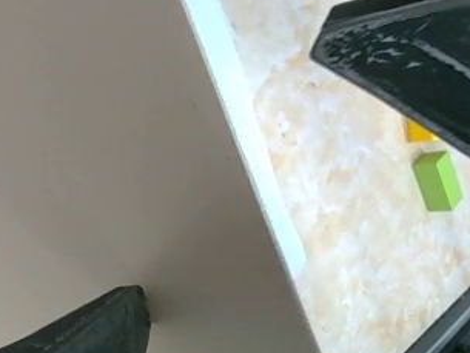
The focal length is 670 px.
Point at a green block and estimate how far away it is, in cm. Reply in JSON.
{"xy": [433, 167], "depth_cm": 59.9}
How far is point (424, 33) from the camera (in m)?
0.230
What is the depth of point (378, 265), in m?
0.564
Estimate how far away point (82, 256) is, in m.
0.159
